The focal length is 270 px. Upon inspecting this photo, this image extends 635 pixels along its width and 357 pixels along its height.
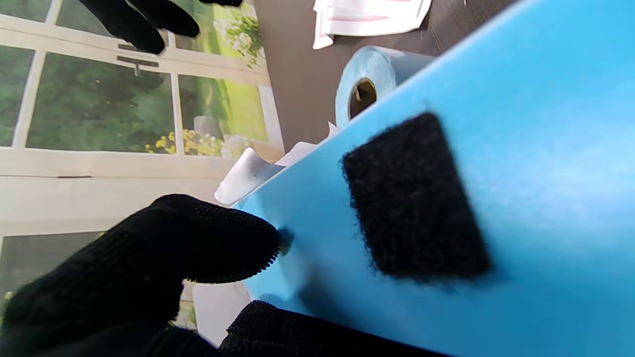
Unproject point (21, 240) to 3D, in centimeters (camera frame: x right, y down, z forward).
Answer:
(-35.4, 6.2, 32.6)

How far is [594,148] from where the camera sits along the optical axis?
0.114 ft

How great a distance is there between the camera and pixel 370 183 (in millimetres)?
63

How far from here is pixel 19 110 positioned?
1.294 ft

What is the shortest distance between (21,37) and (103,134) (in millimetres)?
237

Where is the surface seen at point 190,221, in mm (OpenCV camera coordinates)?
(-30, 8, 69)

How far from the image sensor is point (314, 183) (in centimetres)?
7.9

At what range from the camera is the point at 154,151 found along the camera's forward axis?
1.504 feet

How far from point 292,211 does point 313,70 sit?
1.298 feet

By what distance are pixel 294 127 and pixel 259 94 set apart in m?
0.174

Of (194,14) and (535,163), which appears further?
(194,14)

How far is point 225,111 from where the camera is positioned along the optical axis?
22.39 inches

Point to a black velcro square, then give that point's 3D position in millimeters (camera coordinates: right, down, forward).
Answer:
(413, 199), at (21, 2, 55)

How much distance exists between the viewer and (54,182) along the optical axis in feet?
1.213

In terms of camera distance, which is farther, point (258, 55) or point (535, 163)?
point (258, 55)

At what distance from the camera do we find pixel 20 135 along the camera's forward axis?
379mm

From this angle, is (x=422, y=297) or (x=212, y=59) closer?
(x=422, y=297)

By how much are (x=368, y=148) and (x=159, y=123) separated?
0.524 meters
